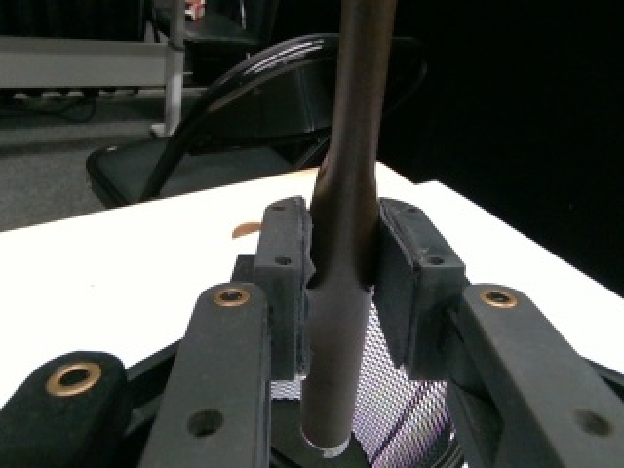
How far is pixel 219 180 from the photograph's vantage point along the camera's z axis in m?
0.77

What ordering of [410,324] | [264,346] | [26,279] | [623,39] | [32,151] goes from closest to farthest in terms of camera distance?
[264,346], [410,324], [26,279], [623,39], [32,151]

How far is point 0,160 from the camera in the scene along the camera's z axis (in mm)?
1376

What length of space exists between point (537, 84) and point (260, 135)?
80.8 cm

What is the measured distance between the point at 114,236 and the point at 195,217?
7.1 cm

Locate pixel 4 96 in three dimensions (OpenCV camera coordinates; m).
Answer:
(-1.211, -0.542, 1.656)

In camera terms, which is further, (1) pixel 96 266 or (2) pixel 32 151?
(2) pixel 32 151

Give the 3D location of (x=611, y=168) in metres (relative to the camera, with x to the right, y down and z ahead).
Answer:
(0.675, -0.147, 0.946)

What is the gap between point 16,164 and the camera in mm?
1376

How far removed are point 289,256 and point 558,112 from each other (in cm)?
114.3

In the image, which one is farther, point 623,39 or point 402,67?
point 623,39

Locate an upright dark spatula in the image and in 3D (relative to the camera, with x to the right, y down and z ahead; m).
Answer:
(348,195), at (0.008, -0.008, 0.093)

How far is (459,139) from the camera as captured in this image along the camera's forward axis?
4.051 ft

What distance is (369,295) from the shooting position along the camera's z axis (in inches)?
4.22

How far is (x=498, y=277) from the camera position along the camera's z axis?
1.246 ft

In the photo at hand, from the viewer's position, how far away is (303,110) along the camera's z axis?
2.083 ft

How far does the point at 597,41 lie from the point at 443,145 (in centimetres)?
45.3

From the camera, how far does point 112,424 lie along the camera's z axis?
0.06 meters
